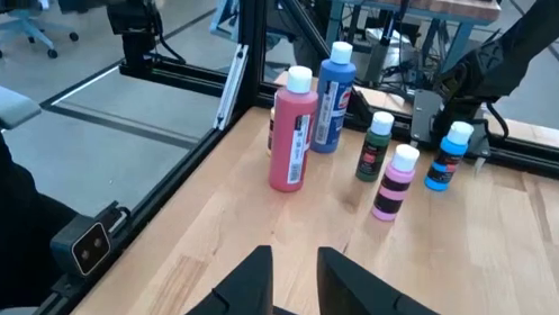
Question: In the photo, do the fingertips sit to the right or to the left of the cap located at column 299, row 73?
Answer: left

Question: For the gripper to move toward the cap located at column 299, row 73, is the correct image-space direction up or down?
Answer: up

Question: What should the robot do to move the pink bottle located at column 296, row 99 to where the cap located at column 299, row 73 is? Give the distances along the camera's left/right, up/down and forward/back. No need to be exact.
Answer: 0 cm right / 3 cm up / 1 cm back

